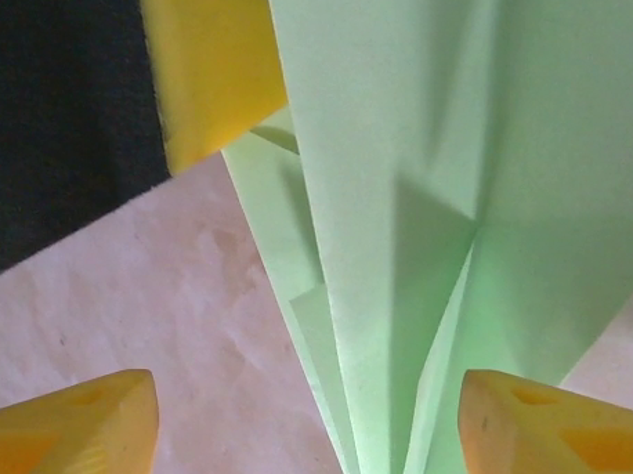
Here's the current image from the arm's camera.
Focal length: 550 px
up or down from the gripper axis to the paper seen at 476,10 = Up
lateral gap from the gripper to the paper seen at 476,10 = Right by 0.035m
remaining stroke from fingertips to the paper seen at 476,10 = 0.050m
